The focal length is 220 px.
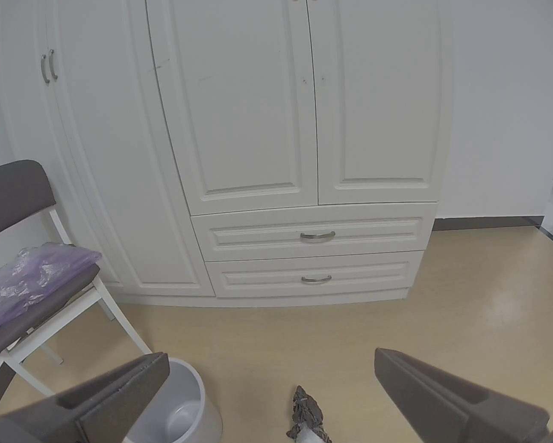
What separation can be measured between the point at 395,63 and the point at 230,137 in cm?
47.1

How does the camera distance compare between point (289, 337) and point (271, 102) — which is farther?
point (289, 337)

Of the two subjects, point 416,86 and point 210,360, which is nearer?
point 416,86

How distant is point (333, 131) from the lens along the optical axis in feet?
1.819

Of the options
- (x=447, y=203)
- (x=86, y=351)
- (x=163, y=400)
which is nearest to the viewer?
(x=163, y=400)

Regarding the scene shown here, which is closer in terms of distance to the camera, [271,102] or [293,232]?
[271,102]

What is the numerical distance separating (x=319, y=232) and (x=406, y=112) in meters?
0.424

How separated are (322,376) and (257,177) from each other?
642mm

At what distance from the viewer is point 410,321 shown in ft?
2.410

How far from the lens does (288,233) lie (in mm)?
697

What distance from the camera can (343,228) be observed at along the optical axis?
68.2 cm

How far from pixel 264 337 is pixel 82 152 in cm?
91.8

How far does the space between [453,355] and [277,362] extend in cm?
63.0

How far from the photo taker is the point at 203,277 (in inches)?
31.40

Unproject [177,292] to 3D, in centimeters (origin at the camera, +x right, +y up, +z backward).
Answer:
(-41.4, -29.1, -84.7)

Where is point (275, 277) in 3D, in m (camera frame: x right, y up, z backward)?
(-0.003, -0.200, -0.785)

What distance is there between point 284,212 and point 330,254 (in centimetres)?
21.9

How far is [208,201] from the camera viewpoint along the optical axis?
2.145 ft

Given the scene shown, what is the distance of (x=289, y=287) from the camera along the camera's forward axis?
0.806m

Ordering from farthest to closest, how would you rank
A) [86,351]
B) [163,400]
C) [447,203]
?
[447,203] → [86,351] → [163,400]

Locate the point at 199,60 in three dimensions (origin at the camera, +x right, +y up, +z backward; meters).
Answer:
(-0.186, 0.409, -0.475)

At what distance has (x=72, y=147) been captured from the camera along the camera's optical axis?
560mm

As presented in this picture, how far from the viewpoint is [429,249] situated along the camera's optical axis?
3.687 ft
